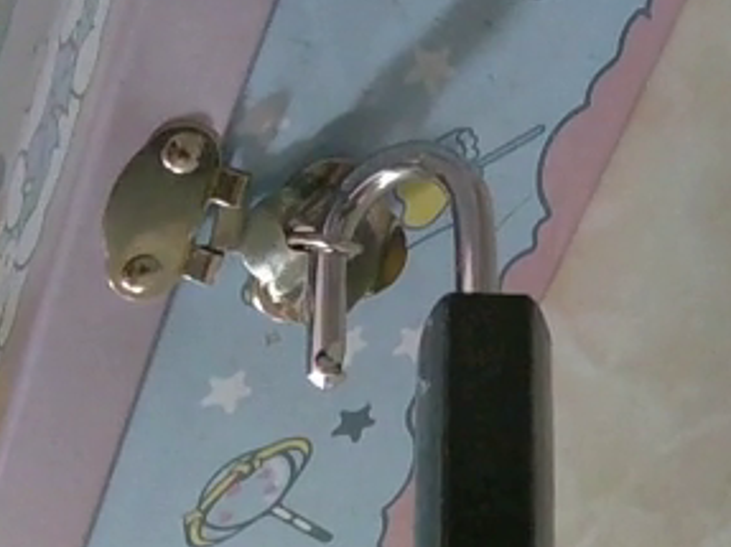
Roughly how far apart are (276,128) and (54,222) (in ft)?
0.097

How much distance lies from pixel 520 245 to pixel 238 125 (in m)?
0.049

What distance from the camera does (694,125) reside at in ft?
0.451

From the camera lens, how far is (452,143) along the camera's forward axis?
138 millimetres

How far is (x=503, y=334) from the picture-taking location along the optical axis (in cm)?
9.5

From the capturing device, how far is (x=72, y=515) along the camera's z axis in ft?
0.472

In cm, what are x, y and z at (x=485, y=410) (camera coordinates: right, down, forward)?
(1.1, 1.3, 9.1)

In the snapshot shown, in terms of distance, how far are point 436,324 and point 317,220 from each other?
33 mm

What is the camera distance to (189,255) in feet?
0.419

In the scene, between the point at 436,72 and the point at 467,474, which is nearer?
the point at 467,474

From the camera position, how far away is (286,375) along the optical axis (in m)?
0.147

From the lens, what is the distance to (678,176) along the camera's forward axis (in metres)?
0.138

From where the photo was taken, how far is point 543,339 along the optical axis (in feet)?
0.313

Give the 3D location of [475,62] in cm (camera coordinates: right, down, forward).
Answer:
(1.5, -2.8, 13.3)

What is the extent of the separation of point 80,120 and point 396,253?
4.4cm

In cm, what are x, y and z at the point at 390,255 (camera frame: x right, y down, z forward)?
(0.4, -0.2, 13.9)

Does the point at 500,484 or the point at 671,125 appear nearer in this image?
the point at 500,484

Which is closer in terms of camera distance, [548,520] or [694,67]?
[548,520]

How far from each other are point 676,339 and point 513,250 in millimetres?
30

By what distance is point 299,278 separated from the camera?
0.133 metres
